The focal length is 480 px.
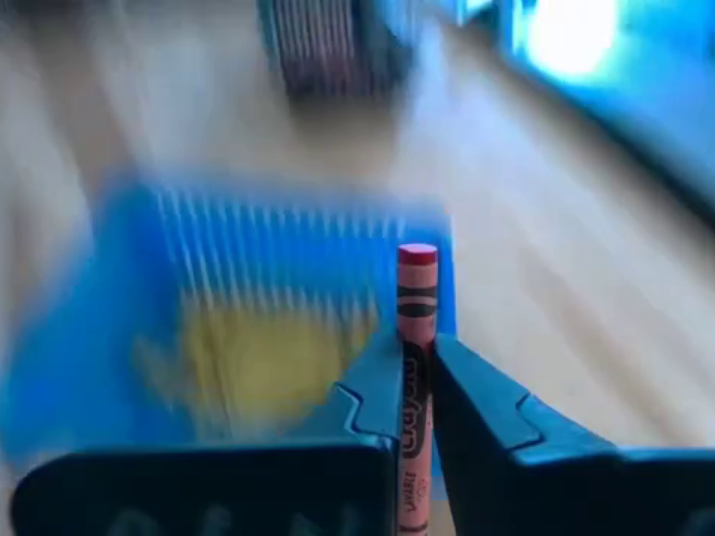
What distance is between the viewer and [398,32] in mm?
353

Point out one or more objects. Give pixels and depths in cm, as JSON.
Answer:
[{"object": "red crayon", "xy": [414, 346], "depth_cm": 9.7}]

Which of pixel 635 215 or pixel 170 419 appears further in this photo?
pixel 635 215

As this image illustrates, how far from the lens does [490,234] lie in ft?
0.950

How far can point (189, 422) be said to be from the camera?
201 millimetres

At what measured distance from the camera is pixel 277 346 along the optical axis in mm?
225

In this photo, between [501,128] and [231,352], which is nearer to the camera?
[231,352]

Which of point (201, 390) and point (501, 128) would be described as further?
point (501, 128)

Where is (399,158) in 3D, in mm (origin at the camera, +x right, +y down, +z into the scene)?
(29, -73, 322)

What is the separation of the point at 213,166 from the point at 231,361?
0.442ft

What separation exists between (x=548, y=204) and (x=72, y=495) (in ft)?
1.037

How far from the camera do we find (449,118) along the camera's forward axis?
356mm

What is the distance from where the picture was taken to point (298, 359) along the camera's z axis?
223 mm

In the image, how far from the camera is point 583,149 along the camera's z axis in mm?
351

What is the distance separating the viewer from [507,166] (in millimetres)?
330

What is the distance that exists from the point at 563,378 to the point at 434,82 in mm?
254

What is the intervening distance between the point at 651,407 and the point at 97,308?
260mm

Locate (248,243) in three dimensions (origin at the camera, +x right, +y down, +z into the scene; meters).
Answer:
(-0.052, -0.012, 0.237)
